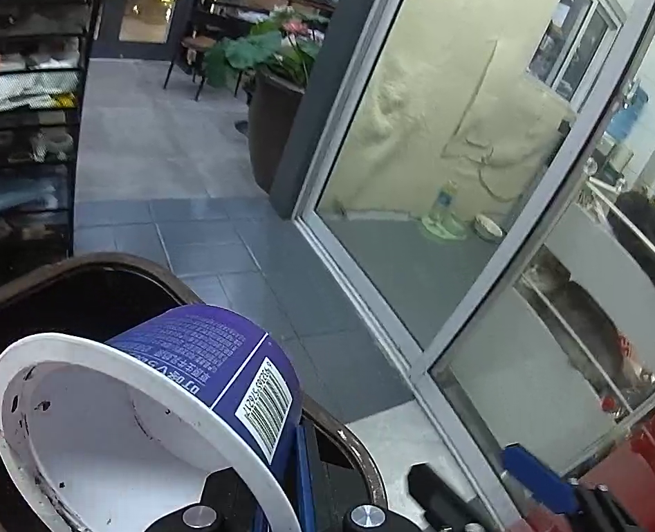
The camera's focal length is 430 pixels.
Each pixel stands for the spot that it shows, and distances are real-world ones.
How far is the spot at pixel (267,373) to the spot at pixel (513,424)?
1119 millimeters

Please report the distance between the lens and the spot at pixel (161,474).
121 millimeters

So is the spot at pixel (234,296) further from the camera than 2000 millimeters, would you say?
no

